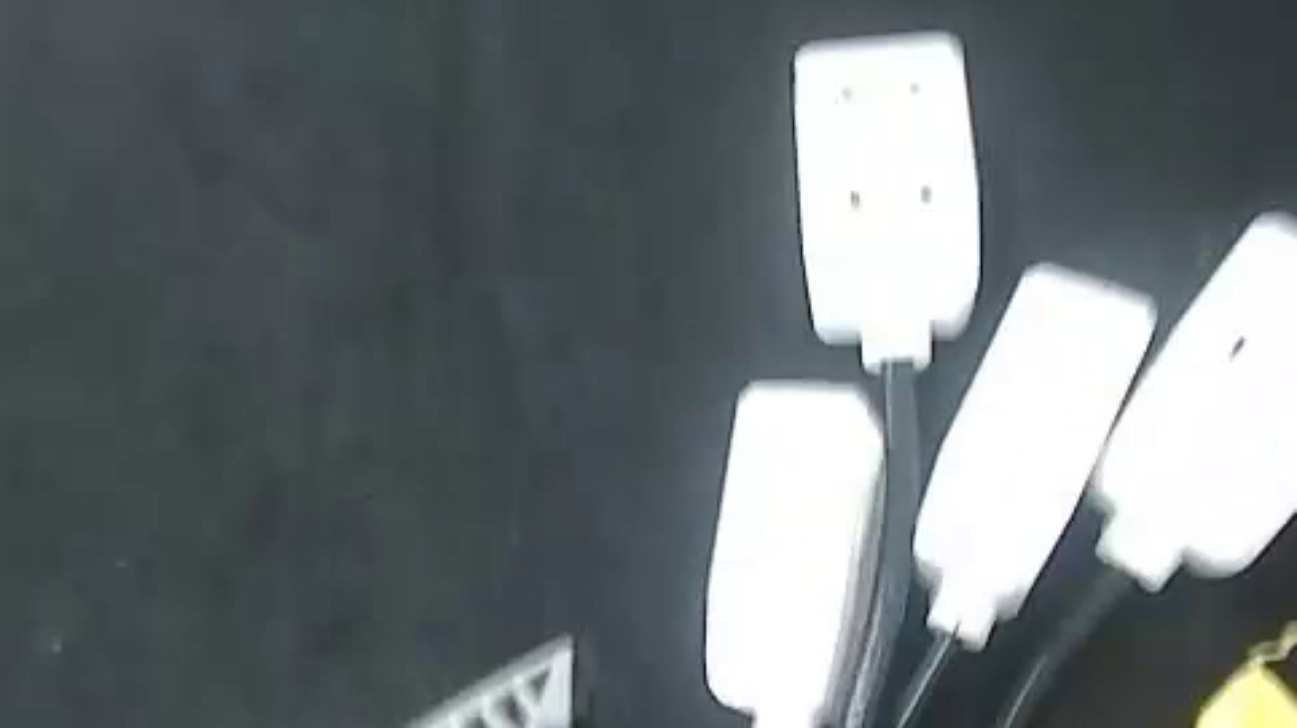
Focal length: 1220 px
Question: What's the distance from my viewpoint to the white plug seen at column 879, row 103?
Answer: Estimated at 21.1 cm.

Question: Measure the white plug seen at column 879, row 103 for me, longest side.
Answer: Somewhere around 5.6 cm.

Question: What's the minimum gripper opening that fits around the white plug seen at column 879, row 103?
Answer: Approximately 2.9 cm.

